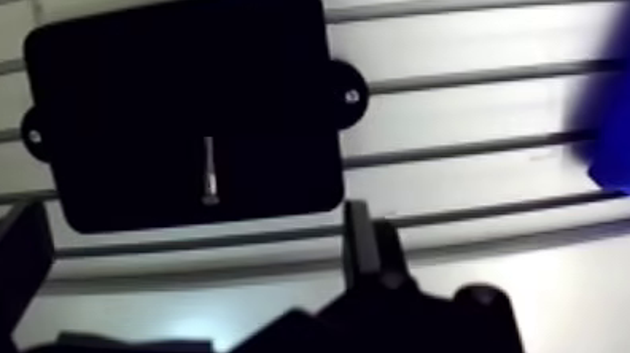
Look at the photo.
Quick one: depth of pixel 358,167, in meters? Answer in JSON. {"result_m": 0.416}
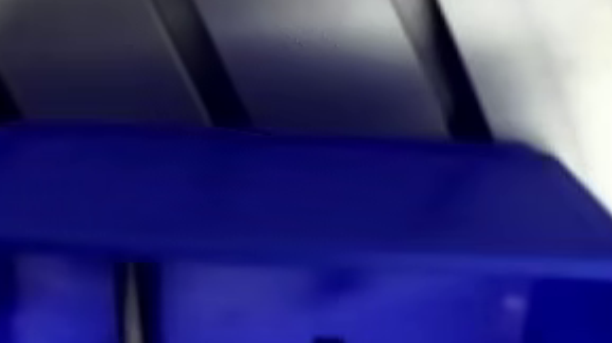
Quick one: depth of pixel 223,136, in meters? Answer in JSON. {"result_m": 0.178}
